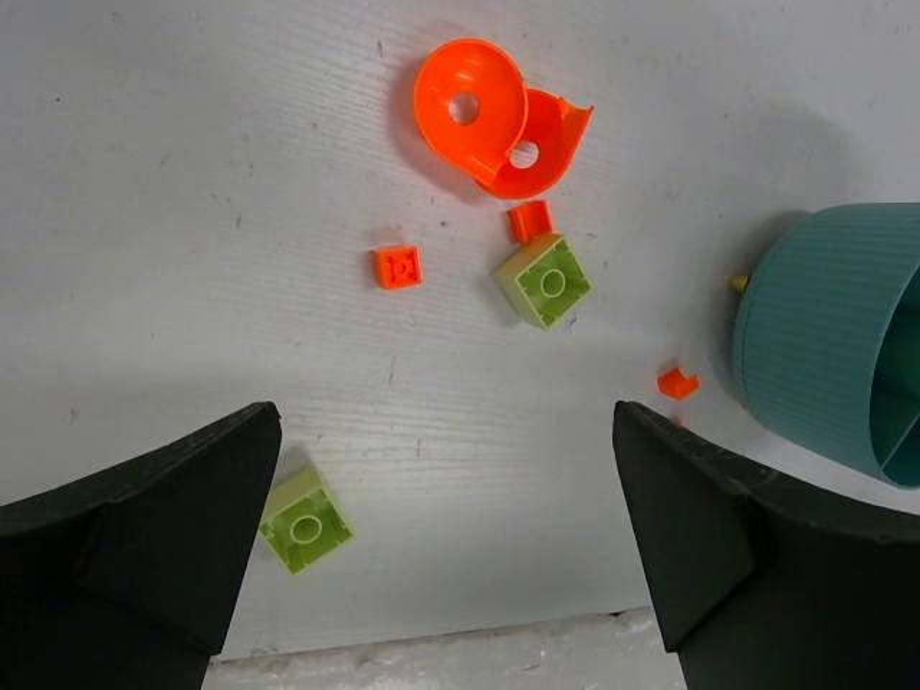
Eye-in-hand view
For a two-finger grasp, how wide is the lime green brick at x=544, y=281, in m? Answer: The lime green brick at x=544, y=281: about 0.034 meters.
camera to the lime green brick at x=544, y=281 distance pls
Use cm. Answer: It's roughly 25.3 centimeters from the lens.
